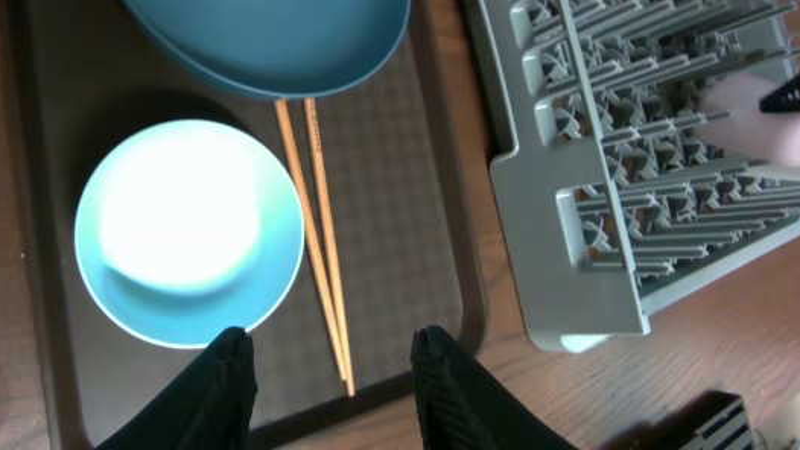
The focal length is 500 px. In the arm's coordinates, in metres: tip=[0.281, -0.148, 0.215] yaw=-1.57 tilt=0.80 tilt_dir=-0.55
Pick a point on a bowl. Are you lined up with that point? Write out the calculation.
Bowl: pixel (189, 215)
Spot straight below the gripper: (150, 301)
Error right in the picture ≈ 0.020 m
Error up in the picture ≈ 0.051 m
Picture right, in the arm's axes = (cos(yaw), sin(yaw)) = (cos(-1.57), sin(-1.57)) = (0.001, -1.000)
Picture up, in the arm's axes = (-sin(yaw), cos(yaw)) = (1.000, 0.001)
Move = error right × picture right + error up × picture up = 0.020 × (0.001, -1.000) + 0.051 × (1.000, 0.001) = (0.051, -0.020) m
Goal = tip + move = (0.281, -0.148) + (0.051, -0.020) = (0.332, -0.168) m
Length of the move = √(0.051² + (-0.020)²) = 0.055 m
Lined up (within 0.02 m)? 0.055 ≥ 0.02, so no
